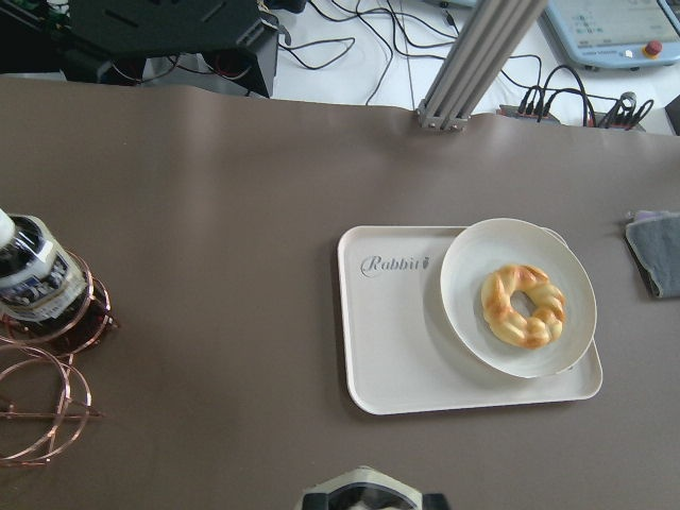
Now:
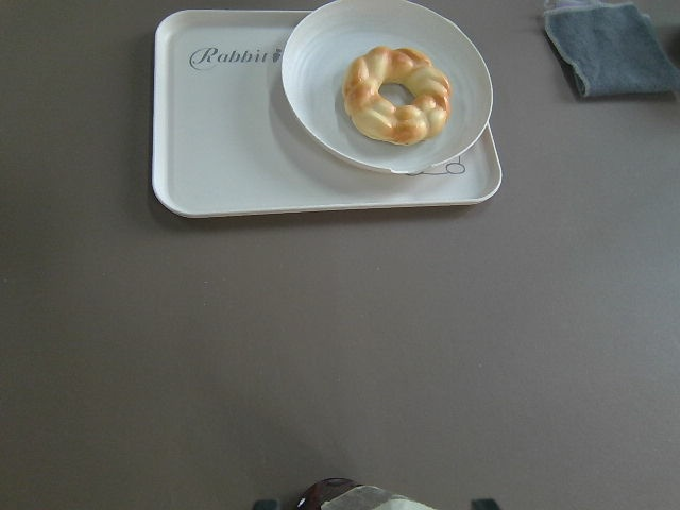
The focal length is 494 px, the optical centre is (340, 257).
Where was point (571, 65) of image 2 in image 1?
[647, 271]
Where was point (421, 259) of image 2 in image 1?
[544, 447]
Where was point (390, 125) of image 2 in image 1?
[523, 337]
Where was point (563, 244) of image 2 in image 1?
[647, 432]
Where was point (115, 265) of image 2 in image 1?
[321, 454]
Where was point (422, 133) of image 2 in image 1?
[545, 342]
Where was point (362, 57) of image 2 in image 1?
[497, 274]
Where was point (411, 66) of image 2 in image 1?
[534, 282]
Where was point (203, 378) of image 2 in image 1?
out of view
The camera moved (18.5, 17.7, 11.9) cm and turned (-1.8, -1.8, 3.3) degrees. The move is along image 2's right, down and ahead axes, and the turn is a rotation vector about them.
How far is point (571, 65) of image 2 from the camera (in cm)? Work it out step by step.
Match in image 1: (647, 271)
Lens distortion: small
With the camera's turn undone = (647, 271) rotated by (1.8, 1.8, -3.3) degrees = (669, 237)
Parallax in y = 237 - 65 = 172 px
Pixels from centre = 237 - 257 = -20 px
Depth = (focal length * move down - pixels from centre * move ahead) / parallax = (494 * 17.7 - (-20) * 11.9) / 172 = (8743.8 - (-238)) / 172 = 8981.8 / 172 = 52.2 cm
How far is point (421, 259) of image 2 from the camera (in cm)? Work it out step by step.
Match in image 1: (544, 447)
Lens distortion: small
With the camera's turn undone = (544, 447) rotated by (1.8, 1.8, -3.3) degrees = (570, 419)
Parallax in y = 419 - 259 = 160 px
Pixels from centre = 419 - 257 = 162 px
Depth = (focal length * move down - pixels from centre * move ahead) / parallax = (494 * 17.7 - 162 * 11.9) / 160 = (8743.8 - 1927.8) / 160 = 6816 / 160 = 42.6 cm
